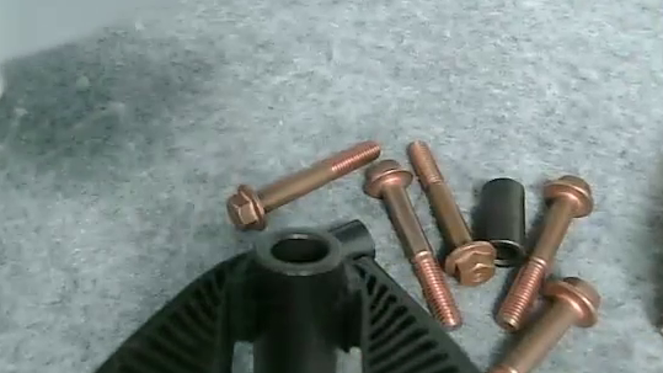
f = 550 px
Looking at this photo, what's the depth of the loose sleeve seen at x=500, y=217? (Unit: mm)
218 millimeters
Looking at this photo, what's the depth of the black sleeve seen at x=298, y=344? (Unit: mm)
117 millimeters
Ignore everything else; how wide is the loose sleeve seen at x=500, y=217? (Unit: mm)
22 millimeters
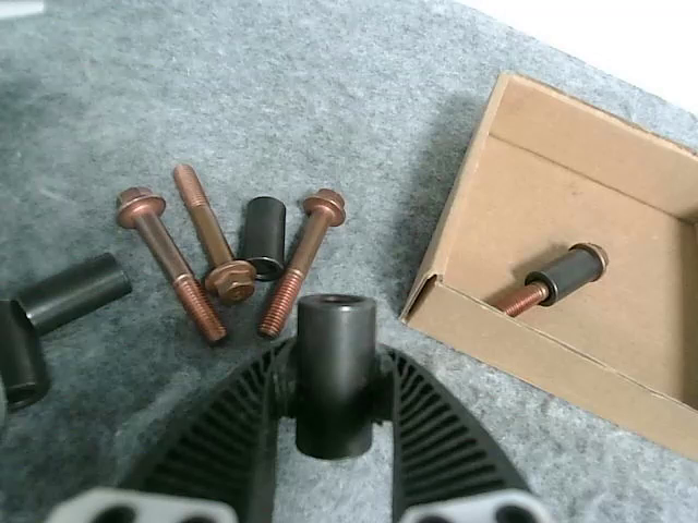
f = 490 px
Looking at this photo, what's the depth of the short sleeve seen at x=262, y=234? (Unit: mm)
201 millimeters
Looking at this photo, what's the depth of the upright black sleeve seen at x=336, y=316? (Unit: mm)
113 millimeters
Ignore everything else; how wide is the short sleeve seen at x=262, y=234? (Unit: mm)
19 millimeters
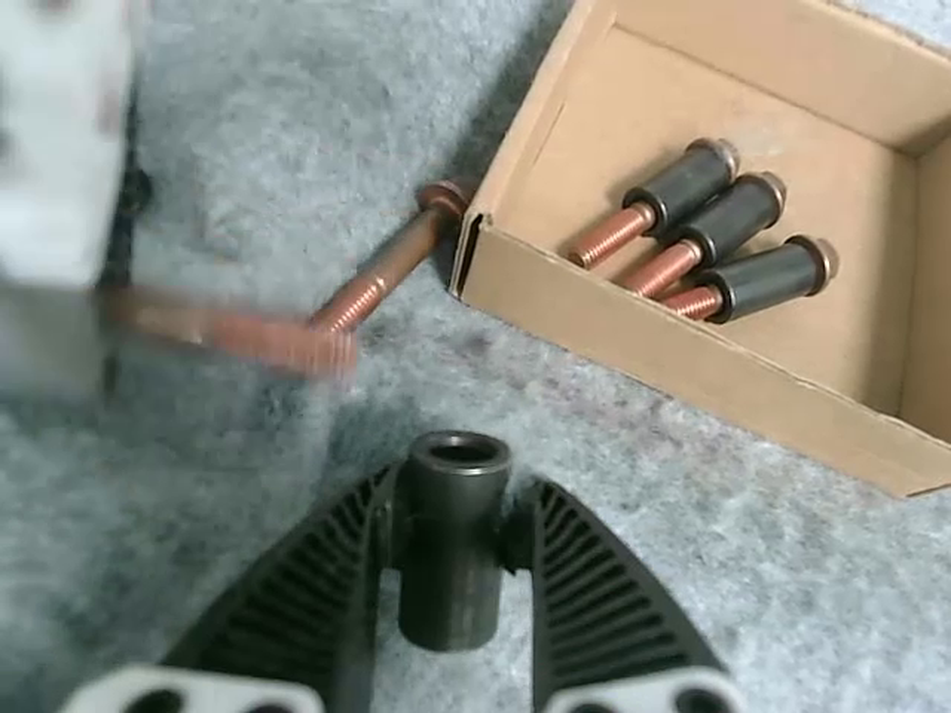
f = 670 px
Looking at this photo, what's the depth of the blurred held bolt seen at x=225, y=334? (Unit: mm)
175 millimeters
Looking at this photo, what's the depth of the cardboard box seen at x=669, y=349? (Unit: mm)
184 millimeters
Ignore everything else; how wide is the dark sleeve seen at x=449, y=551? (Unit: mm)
19 millimeters
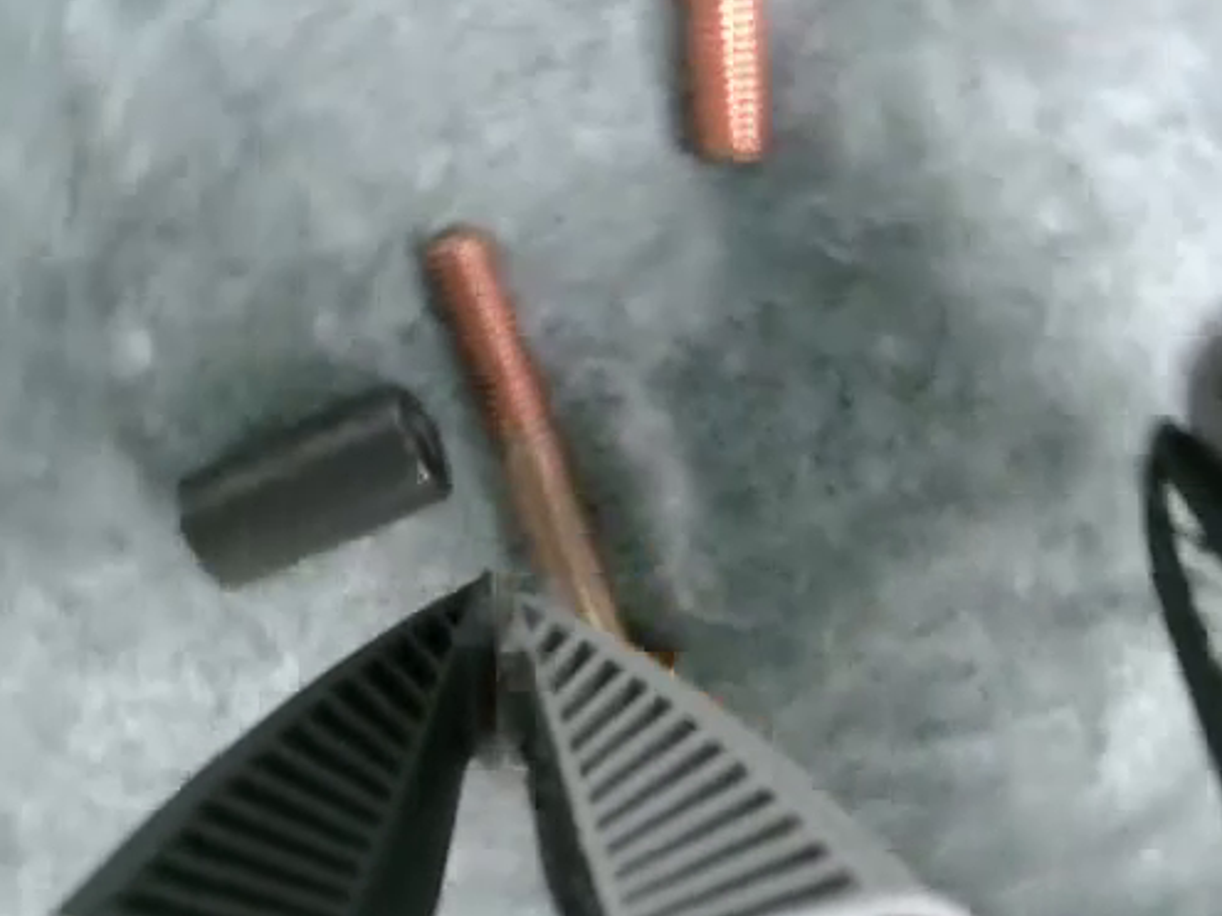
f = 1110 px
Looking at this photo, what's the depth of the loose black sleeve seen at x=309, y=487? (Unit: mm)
149 millimeters
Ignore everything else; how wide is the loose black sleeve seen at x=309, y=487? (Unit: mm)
18 millimeters
